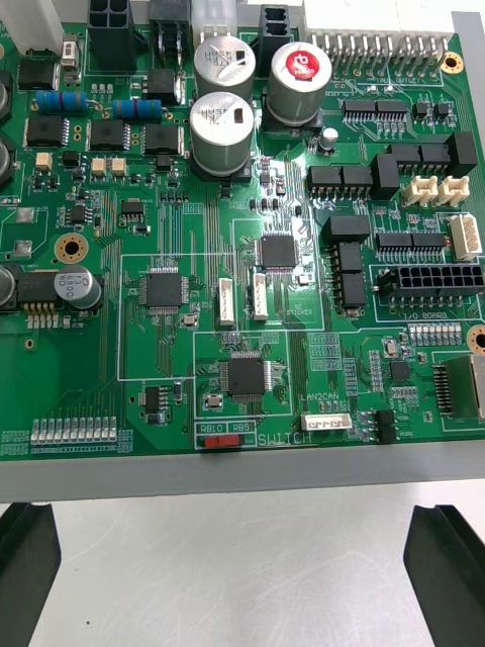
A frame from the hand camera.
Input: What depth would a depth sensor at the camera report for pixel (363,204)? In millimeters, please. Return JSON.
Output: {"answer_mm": 121}
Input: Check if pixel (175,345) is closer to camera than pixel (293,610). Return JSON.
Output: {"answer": true}
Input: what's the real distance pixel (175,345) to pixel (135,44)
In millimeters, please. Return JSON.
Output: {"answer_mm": 97}
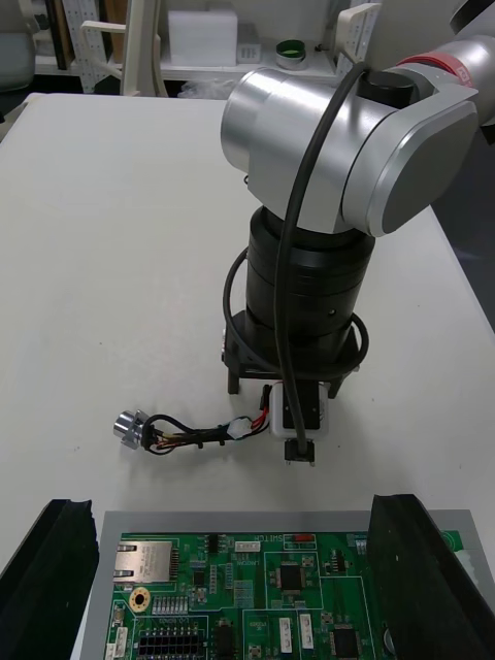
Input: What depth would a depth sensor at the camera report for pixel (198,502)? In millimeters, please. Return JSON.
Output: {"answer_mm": 363}
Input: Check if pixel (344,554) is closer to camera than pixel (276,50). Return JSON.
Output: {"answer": true}
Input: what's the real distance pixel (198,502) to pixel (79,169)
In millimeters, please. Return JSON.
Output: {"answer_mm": 554}
